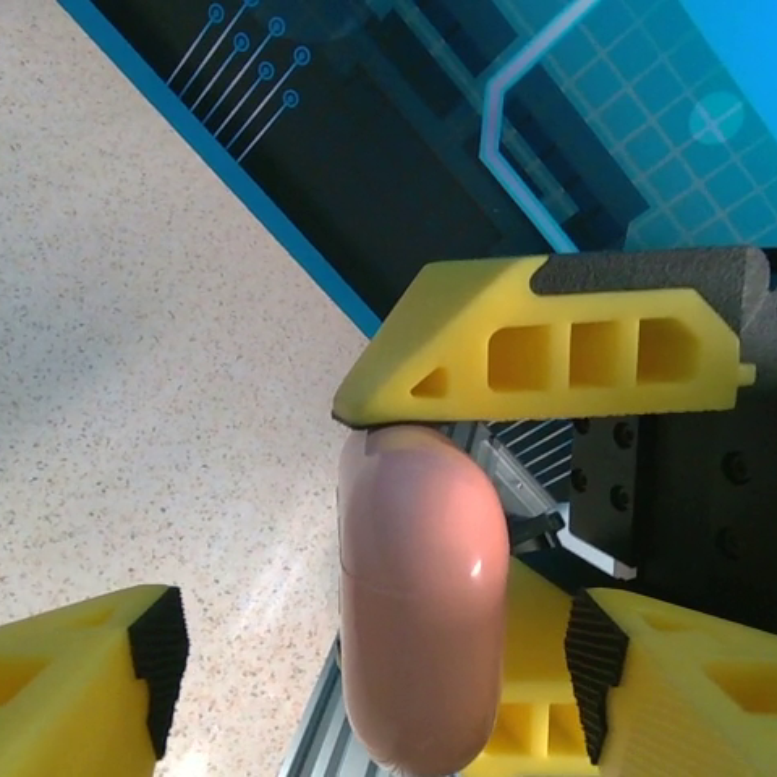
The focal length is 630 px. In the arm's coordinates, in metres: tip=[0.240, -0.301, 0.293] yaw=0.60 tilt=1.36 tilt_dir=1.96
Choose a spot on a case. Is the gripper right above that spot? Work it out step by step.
Case: at (420, 599)
Going straight down, the gripper lands at: (375, 619)
Error right in the picture ≈ -0.012 m (measured parallel to the ground, though from here the point appears right of the landing spot)
Error up in the picture ≈ -0.009 m (measured parallel to the ground, though from here the point appears above the landing spot)
Picture right, in the arm's axes = (cos(yaw), sin(yaw)) = (cos(0.60), sin(0.60)) = (0.825, 0.565)
Picture up, in the arm's axes = (-sin(yaw), cos(yaw)) = (-0.565, 0.825)
Move = error right * picture right + error up * picture up = -0.012 * (0.825, 0.565) + (-0.009) * (-0.565, 0.825) = (-0.005, -0.014) m
Target = tip + move = (0.240, -0.301) + (-0.005, -0.014) = (0.235, -0.315) m
Length of the move = sqrt((-0.005)^2 + (-0.014)^2) = 0.015 m
Lined up (within 0.02 m)? 0.015 < 0.02, so yes
